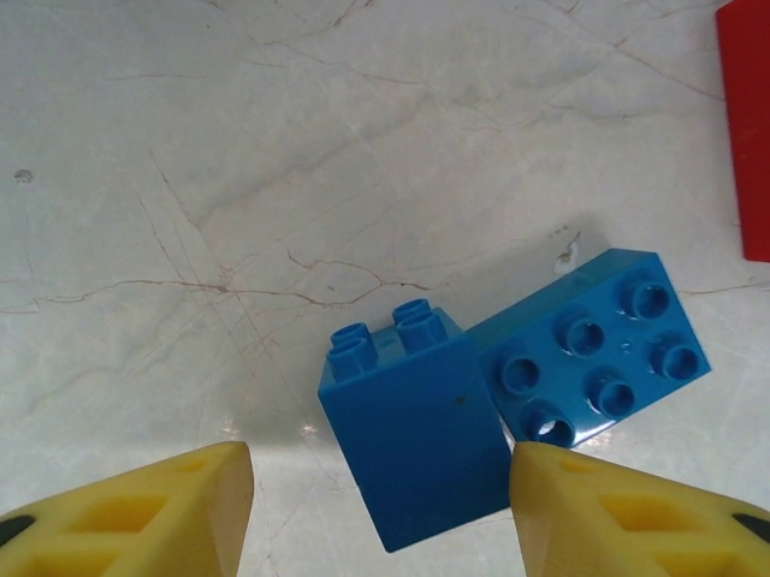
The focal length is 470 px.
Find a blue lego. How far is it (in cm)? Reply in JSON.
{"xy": [404, 397], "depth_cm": 9.2}
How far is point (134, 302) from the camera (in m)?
0.12
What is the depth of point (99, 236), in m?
0.12
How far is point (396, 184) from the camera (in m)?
0.12
